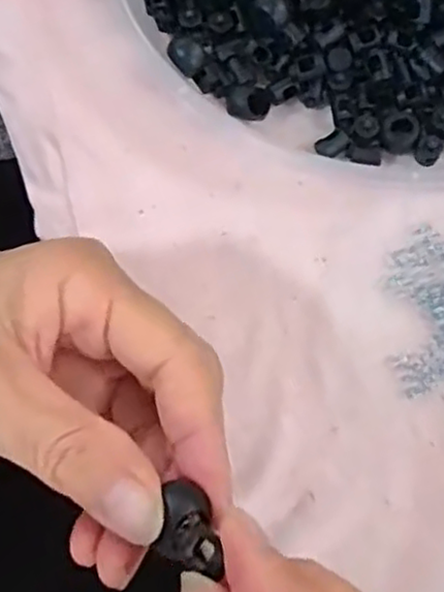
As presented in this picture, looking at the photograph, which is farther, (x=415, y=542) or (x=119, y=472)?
(x=415, y=542)

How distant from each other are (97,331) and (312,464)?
10.2cm

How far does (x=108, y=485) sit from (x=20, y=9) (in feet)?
0.673

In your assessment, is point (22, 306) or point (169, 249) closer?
point (22, 306)

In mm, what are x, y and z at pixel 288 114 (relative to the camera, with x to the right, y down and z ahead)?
(28, -76, 279)

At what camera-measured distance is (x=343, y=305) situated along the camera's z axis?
10.64 inches

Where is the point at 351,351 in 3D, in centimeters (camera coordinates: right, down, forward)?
(5.0, 2.0, 26.7)

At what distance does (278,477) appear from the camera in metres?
0.264

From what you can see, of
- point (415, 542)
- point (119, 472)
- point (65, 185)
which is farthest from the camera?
point (65, 185)

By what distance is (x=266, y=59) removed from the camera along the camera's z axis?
0.275 metres

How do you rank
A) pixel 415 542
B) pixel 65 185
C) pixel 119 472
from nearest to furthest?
pixel 119 472 < pixel 415 542 < pixel 65 185

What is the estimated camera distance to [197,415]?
0.657ft

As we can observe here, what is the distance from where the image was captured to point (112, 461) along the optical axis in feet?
0.636

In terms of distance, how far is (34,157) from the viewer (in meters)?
0.290

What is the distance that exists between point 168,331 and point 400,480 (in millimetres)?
112

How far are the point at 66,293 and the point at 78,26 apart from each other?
0.464 ft

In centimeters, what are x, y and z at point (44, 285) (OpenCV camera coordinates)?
(-5.0, -0.4, 20.8)

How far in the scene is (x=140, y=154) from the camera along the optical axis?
0.930 feet

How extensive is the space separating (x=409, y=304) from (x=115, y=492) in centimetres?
13.1

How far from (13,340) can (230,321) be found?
9.2cm

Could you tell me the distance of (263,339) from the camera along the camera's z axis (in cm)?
27.2

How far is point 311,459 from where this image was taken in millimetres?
265
